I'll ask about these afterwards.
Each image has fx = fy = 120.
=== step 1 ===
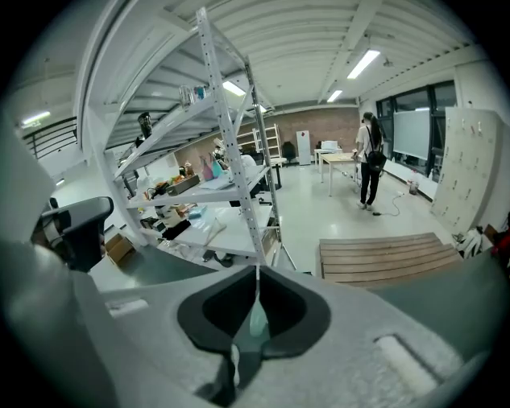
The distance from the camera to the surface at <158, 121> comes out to 1098mm.
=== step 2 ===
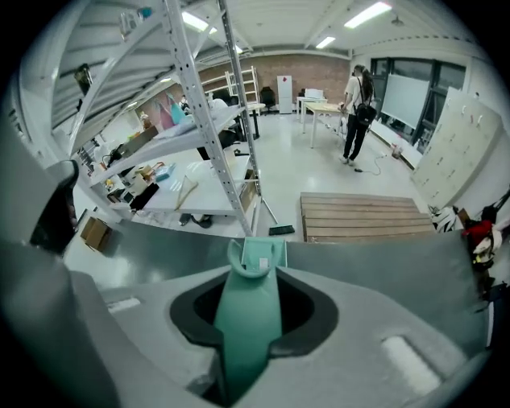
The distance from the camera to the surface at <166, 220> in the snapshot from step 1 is 1161mm.
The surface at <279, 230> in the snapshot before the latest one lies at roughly 1364mm from the camera.
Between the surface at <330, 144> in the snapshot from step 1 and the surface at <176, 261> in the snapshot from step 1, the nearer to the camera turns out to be the surface at <176, 261> in the snapshot from step 1.
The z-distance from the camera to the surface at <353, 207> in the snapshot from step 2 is 1065mm.
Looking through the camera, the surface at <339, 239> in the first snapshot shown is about 1241mm away.
